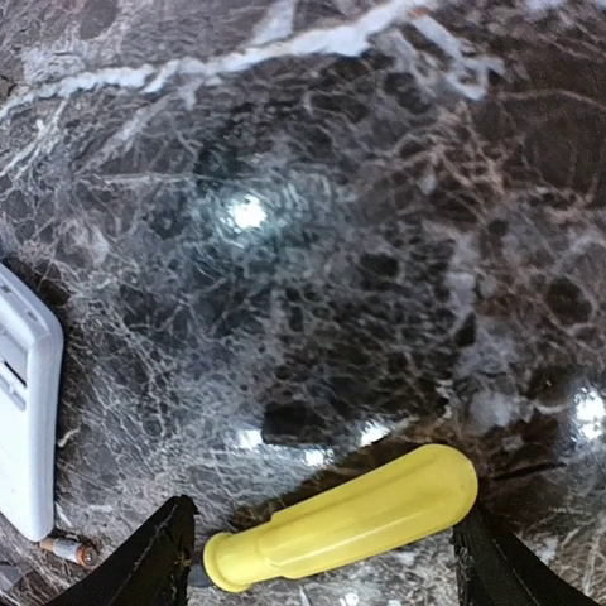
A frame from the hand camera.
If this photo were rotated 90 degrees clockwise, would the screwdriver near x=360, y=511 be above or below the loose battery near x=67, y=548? Below
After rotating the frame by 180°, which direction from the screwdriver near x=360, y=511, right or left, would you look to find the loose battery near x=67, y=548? Right
